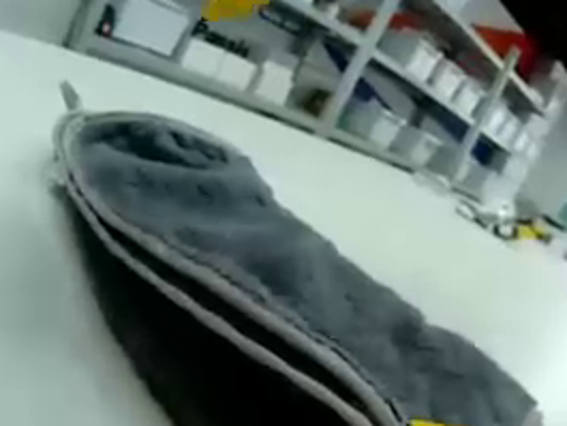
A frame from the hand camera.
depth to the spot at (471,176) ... 159.4 in
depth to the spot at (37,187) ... 10.2 in
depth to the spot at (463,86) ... 127.7 in
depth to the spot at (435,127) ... 160.0 in
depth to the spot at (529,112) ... 168.0 in
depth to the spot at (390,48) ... 117.6 in
